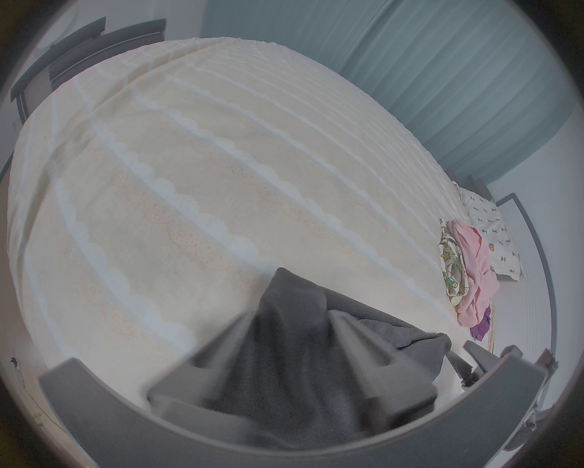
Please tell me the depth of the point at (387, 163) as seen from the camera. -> That's 295 millimetres.
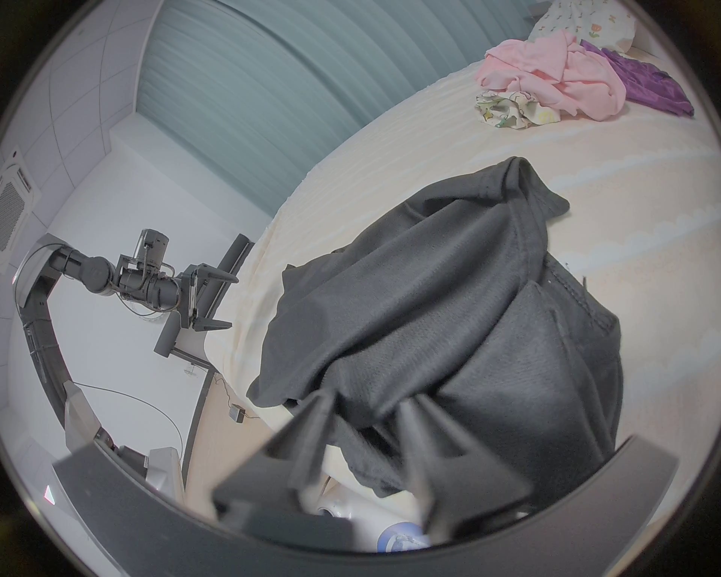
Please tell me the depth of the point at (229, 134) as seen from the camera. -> That's 1419 millimetres.
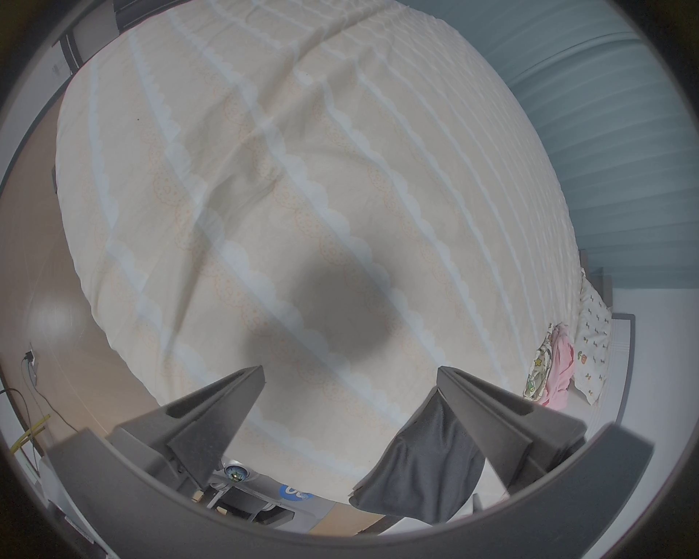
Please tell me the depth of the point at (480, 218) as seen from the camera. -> That's 223 millimetres.
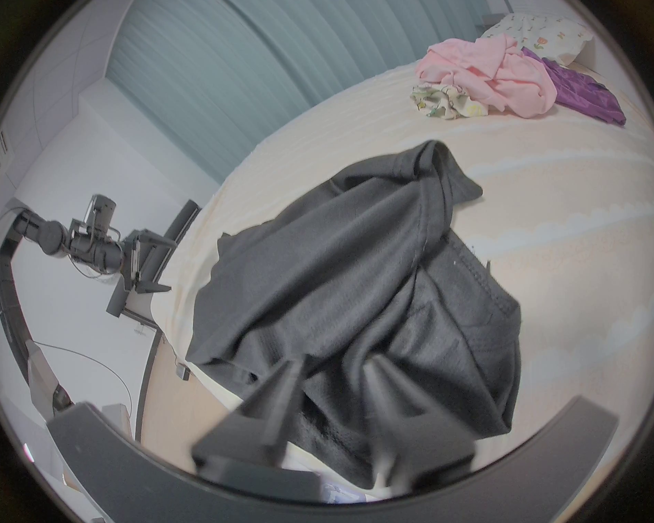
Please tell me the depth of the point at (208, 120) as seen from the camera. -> That's 1369 millimetres.
